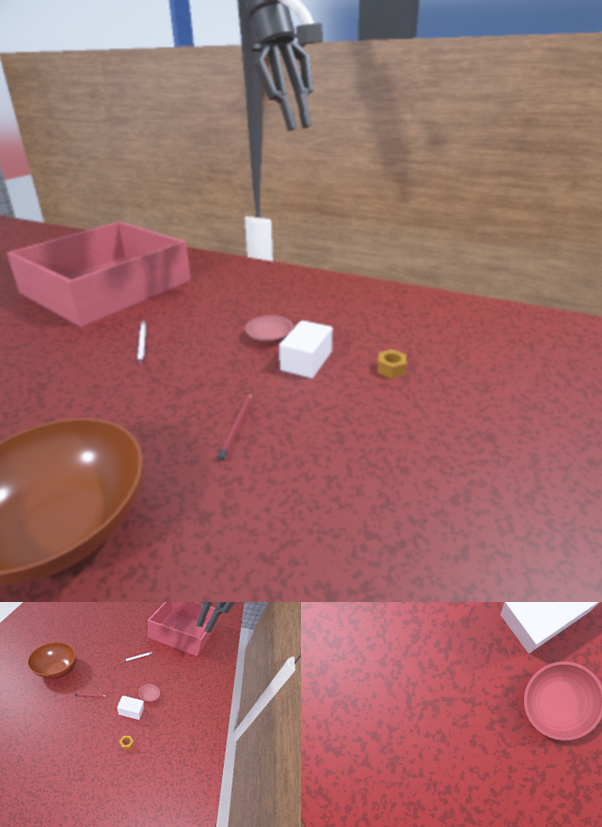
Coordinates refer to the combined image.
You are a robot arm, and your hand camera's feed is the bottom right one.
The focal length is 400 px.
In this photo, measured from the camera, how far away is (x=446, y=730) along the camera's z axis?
1.371 ft

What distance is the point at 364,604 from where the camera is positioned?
16.77 inches

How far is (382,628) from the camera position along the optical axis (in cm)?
42.4

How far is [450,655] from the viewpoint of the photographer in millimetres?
421

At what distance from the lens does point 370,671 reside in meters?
0.42

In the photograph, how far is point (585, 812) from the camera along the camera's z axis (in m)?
0.41

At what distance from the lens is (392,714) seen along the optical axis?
1.377 ft

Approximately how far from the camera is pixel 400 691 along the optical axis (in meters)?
0.42
